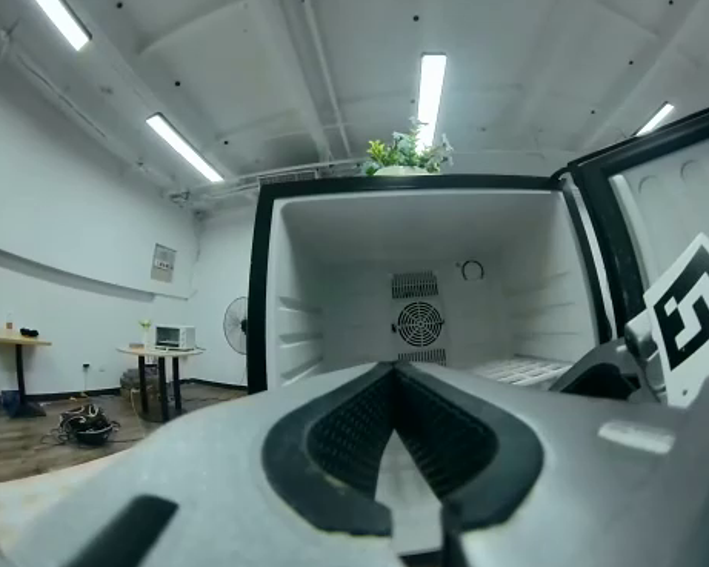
The estimated distance from the round fan grille at x=419, y=321 to the point at x=234, y=77 is 2.97 m.
Seen from the camera, the point at x=531, y=79 lies at a depth of 1.74 m.
The point at x=477, y=63 has a depth from the camera of 1.70 m.
The picture puts the round fan grille at x=419, y=321 at a depth of 0.42 m.
In this image, the depth of the point at x=362, y=340 is roughly 0.42 m.
Along the camera's viewing axis, the point at x=482, y=65 is 1.71 m out.
The 3D distance between the point at x=365, y=348 and the point at x=531, y=79 comes to 3.70 m.
Between the point at x=365, y=348 and the point at x=180, y=320, the one that comes first in depth is the point at x=365, y=348.
